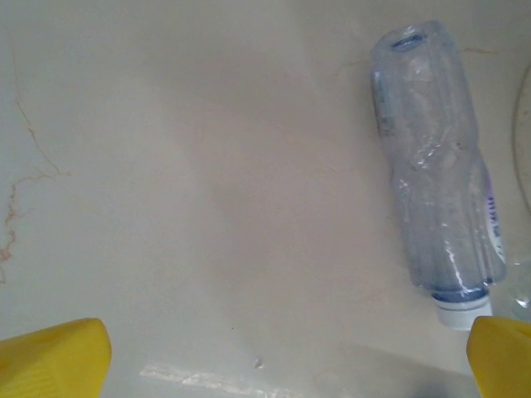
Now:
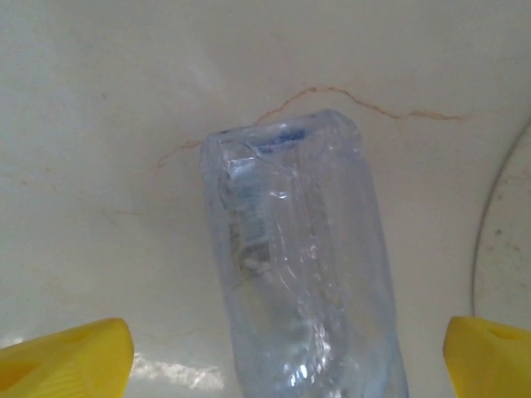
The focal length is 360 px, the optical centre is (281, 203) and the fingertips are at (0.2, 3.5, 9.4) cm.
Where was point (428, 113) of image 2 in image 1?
[475, 50]
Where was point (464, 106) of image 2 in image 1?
[495, 46]
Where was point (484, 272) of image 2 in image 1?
[521, 140]
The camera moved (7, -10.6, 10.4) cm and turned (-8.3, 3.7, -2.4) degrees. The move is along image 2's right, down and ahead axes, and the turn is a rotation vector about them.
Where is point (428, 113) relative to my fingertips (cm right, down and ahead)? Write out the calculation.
Match in image 1: (475, 50)
Lens distortion: small
With the camera's turn undone = (475, 50) rotated by (8.3, -3.7, 2.4) degrees = (466, -1)
Disparity in y = -1 − 113 = -114 px
Pixels from centre = -1 − 203 = -204 px
Depth = (focal length × move down − pixels from centre × move ahead) ÷ disparity = (360 × (-10.6) − (-204) × 10.4) ÷ (-114) = (-3816 − (-2121.6)) ÷ (-114) = -1694.4 ÷ (-114) = 14.9 cm
Right of the camera = (x − centre x) × depth ÷ focal length = (428 − 281) × 14.9 ÷ 360 = 6.1 cm
Down from the camera = (y − centre y) × depth ÷ focal length = (113 − 203) × 14.9 ÷ 360 = -3.7 cm
From the fingertips = (right, down, depth) − fingertips = (6.1, -3.7, 14.9) − (0.2, 3.5, 9.4) = (5.9, -7.2, 5.5) cm
Would the fingertips close on that exact spot? no
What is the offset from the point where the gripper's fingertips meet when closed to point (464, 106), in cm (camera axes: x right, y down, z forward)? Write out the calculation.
Match in image 1: (495, 46)
Lens distortion: small
With the camera's turn undone = (495, 46) rotated by (8.3, -3.7, 2.4) degrees = (487, -4)
Disparity in y = -4 − 106 = -110 px
Pixels from centre = -4 − 203 = -207 px
Depth = (focal length × move down − pixels from centre × move ahead) ÷ disparity = (360 × (-10.6) − (-207) × 10.4) ÷ (-110) = (-3816 − (-2152.8)) ÷ (-110) = -1663.2 ÷ (-110) = 15.1 cm
Right of the camera = (x − centre x) × depth ÷ focal length = (464 − 281) × 15.1 ÷ 360 = 7.7 cm
Down from the camera = (y − centre y) × depth ÷ focal length = (106 − 203) × 15.1 ÷ 360 = -4.1 cm
From the fingertips = (right, down, depth) − fingertips = (7.7, -4.1, 15.1) − (0.2, 3.5, 9.4) = (7.5, -7.6, 5.7) cm
Would the fingertips close on that exact spot? no
